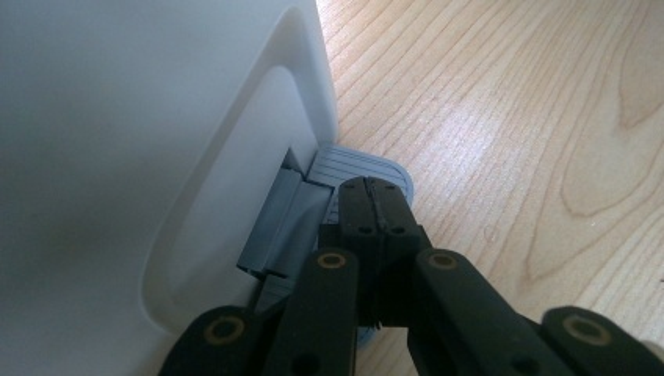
### Could you work out the distance between the grey pedal at pixel <368, 166> and the surface at <268, 105>? No need to be exact. Spell it out.
Four centimetres

### What's the length of the vector from the surface at <558, 154> to the surface at <562, 249>? No need to be exact. Spell it out.
Four centimetres

### I want to know how far the grey pedal at pixel <368, 166> is from the camera. No need to be exact. Spell it out.
Ten centimetres

### Check if the surface at <318, 160> is closer to camera than the surface at <481, 102>. (yes/no)
Yes

### camera to the surface at <588, 118> distance pls
No need to be exact. Spell it out.
Twelve centimetres

### For this image, determine the depth of the surface at <268, 105>. No need to be exact. Spell it out.
Eight centimetres

### Which sits further from the lens, the surface at <558, 154> or the surface at <619, 350>?
The surface at <558, 154>

### Looking at this photo, what's the depth of the surface at <562, 249>? No need to be exact. Spell it out.
Eleven centimetres

